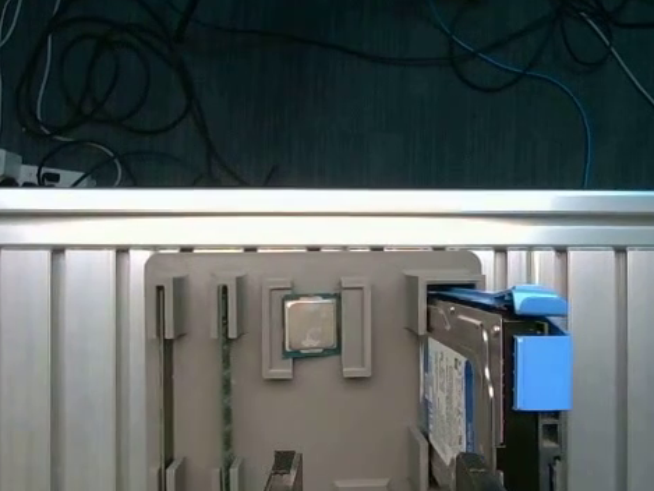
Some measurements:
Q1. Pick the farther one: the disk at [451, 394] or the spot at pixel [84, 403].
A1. The spot at pixel [84, 403]

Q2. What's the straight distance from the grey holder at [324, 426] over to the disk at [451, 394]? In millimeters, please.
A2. 107 millimeters

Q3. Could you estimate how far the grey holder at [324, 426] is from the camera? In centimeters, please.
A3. 33.7 centimeters

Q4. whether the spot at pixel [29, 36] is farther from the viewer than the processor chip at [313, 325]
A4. Yes

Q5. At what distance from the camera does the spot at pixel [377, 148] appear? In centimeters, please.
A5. 119.7 centimeters

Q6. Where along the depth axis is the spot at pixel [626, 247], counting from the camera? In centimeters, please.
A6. 35.2 centimeters

